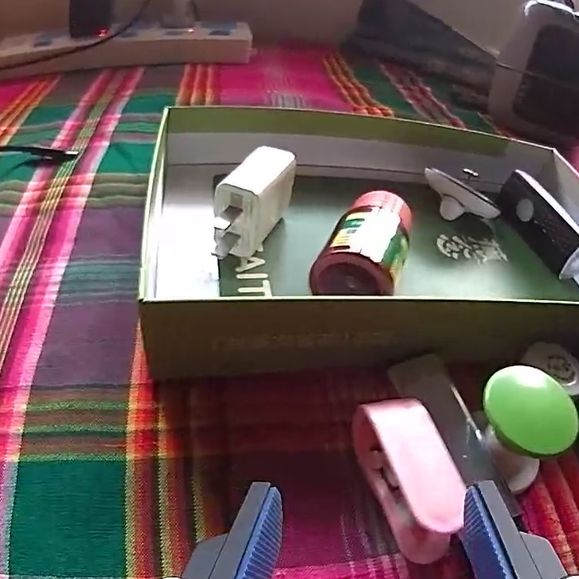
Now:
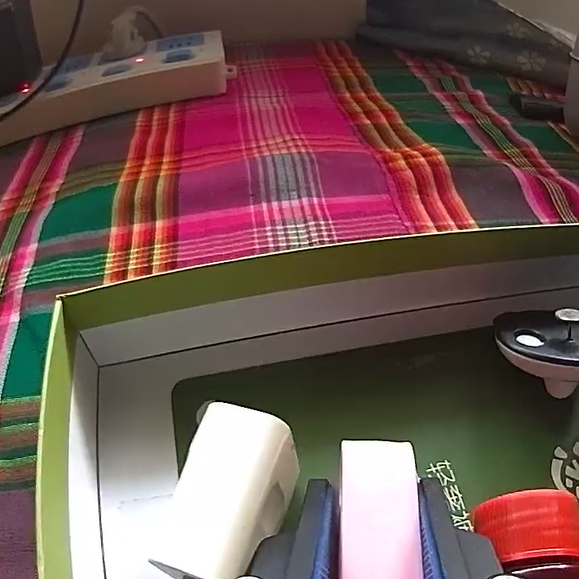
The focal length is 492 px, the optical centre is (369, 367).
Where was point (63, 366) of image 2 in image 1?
[164, 137]
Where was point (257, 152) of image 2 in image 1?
[271, 95]
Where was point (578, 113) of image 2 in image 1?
[497, 103]
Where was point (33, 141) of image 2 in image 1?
[103, 70]
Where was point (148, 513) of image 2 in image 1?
[194, 219]
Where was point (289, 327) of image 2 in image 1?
hidden
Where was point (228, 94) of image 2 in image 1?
[251, 64]
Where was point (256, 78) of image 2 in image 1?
[270, 58]
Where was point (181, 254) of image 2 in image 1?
hidden
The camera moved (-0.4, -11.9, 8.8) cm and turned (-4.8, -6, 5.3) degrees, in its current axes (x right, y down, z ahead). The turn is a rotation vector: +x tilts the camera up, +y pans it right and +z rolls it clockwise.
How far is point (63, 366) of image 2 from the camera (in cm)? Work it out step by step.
Same point in image 1: (164, 137)
Lens distortion: too large to triangulate
Depth by eye ≈ 11.5 cm
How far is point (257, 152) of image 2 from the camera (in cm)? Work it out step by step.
Same point in image 1: (271, 95)
Lens distortion: too large to triangulate
Depth by eye ≈ 22.6 cm
